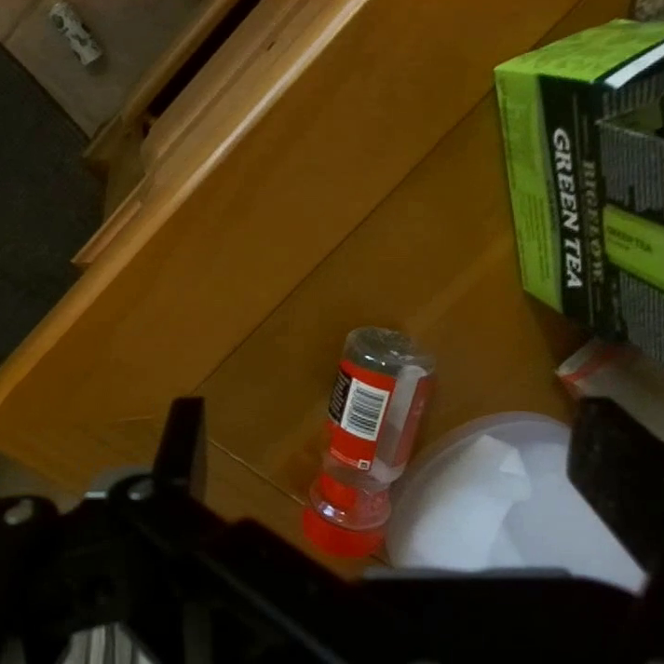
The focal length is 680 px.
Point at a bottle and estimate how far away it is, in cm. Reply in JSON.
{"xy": [385, 372], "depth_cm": 36.3}
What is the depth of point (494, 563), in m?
0.35
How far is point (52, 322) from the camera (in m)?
0.38
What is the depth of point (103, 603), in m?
0.12
